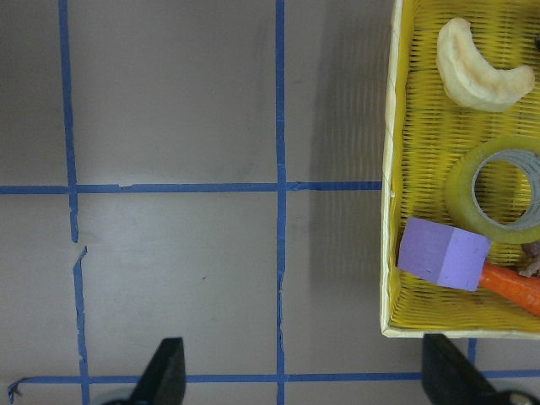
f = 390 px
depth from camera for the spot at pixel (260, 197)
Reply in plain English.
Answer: Close to 18.1 inches.
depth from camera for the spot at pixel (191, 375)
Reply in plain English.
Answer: Close to 19.1 inches.
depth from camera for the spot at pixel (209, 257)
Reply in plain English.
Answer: Close to 18.4 inches.
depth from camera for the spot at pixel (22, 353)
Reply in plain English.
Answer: Close to 19.0 inches.
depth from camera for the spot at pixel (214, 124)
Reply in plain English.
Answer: Close to 17.7 inches.
